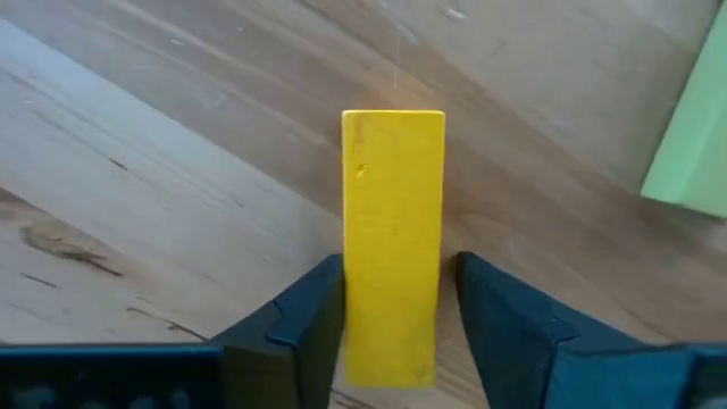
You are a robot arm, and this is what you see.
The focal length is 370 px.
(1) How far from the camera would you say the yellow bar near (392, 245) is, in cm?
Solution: Approx. 9.2 cm
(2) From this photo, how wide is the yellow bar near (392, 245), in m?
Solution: Approx. 0.024 m
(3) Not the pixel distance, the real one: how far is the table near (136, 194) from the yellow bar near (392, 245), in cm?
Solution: Approx. 7.7 cm
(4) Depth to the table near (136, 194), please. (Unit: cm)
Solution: Approx. 10.7 cm
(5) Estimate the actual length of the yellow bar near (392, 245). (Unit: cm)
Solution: Approx. 7.3 cm
